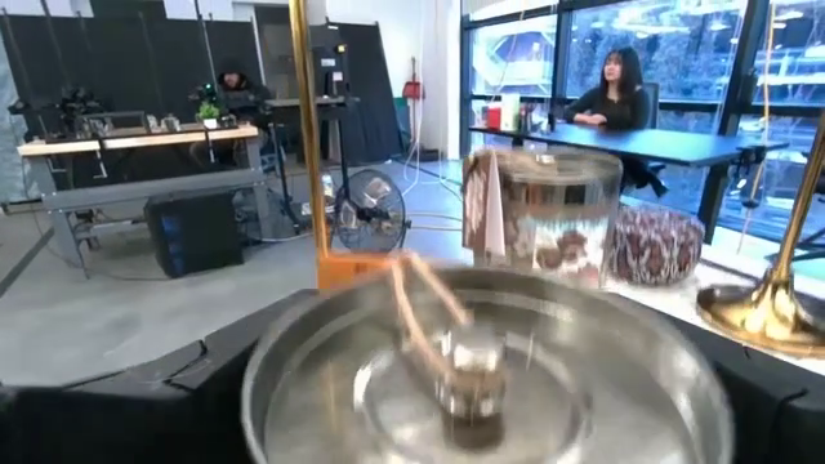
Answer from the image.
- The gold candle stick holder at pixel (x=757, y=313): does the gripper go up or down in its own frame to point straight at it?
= down
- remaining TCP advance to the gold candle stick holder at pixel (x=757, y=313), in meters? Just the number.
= 0.101
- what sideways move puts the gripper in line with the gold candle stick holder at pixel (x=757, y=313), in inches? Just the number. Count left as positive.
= -6.9
